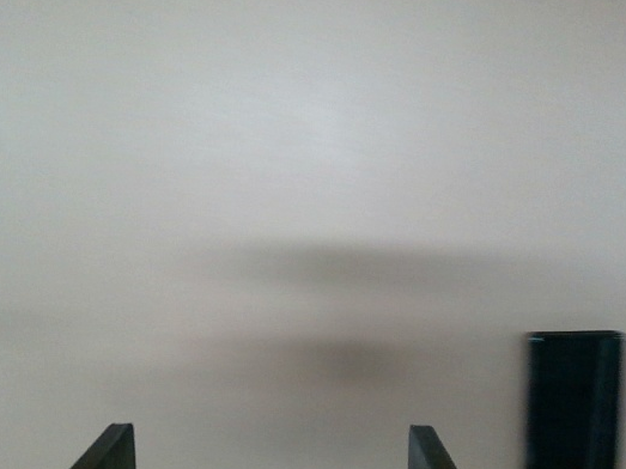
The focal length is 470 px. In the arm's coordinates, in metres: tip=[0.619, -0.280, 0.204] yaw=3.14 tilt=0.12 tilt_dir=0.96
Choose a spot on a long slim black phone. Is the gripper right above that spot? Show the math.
Long slim black phone: at (575, 422)
Spot straight below the gripper: (307, 288)
Error right in the picture: about 0.217 m
Error up in the picture: about -0.113 m
Picture right, in the arm's axes = (cos(yaw), sin(yaw)) = (cos(3.14), sin(3.14)) = (-1.000, 0.002)
Picture up, in the arm's axes = (-sin(yaw), cos(yaw)) = (-0.002, -1.000)
Move = error right * picture right + error up * picture up = 0.217 * (-1.000, 0.002) + (-0.113) * (-0.002, -1.000) = (-0.217, 0.113) m
New position = tip + move = (0.619, -0.280) + (-0.217, 0.113) = (0.402, -0.167) m
Length of the move = sqrt((-0.217)^2 + 0.113^2) = 0.245 m
Lined up (within 0.02 m)? 0.245 >= 0.02, so no
